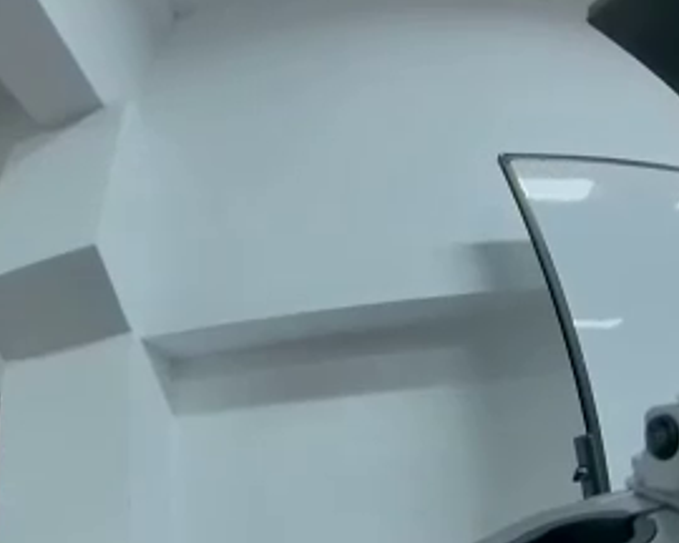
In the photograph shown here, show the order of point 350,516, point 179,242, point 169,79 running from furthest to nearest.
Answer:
1. point 169,79
2. point 179,242
3. point 350,516

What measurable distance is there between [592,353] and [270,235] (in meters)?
0.713

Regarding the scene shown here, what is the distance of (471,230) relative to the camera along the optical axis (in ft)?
3.008

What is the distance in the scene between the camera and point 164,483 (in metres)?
0.704

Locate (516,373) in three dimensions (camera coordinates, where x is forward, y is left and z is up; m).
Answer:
(0.879, -0.438, -0.227)

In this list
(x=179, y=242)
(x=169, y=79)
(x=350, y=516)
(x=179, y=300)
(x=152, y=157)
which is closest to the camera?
(x=350, y=516)

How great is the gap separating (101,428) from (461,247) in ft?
2.890

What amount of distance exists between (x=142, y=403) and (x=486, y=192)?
3.153ft

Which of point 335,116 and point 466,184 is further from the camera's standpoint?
point 335,116

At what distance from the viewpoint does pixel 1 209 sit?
2.734 ft

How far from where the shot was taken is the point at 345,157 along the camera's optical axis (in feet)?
3.488

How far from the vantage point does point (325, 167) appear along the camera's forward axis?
1045 mm

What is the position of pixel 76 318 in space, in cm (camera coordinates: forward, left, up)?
(75.4, 58.5, -7.1)

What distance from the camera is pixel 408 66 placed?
51.71 inches

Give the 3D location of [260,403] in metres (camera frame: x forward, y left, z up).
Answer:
(0.859, 0.189, -0.308)

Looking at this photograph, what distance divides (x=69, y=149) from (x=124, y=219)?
1.017 feet

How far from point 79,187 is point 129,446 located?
61.3 centimetres

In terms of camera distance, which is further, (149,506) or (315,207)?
(315,207)

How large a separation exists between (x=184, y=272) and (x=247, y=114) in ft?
1.916

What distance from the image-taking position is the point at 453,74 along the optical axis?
128.8 centimetres

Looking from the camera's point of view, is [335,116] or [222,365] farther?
[335,116]

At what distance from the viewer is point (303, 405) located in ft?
2.798

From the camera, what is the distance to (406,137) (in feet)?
3.621
